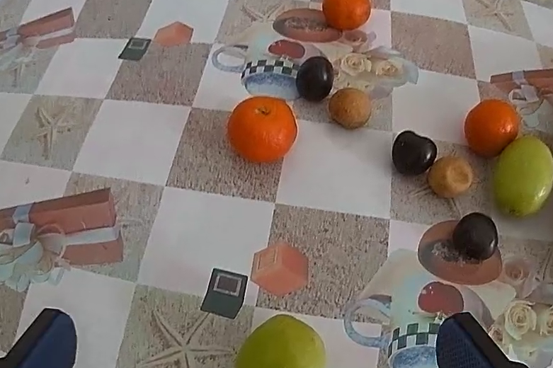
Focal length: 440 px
Q1. A tight bounding box around the orange at (263, 125) must grow to also include the small brown fruit at (349, 106). Which side edge has to be pushed outward, the right or left one?
A1. right

Q2. After rotating the image 180 degrees, is the orange at (263, 125) on the right or left of the small brown fruit at (349, 106)?
A2. right

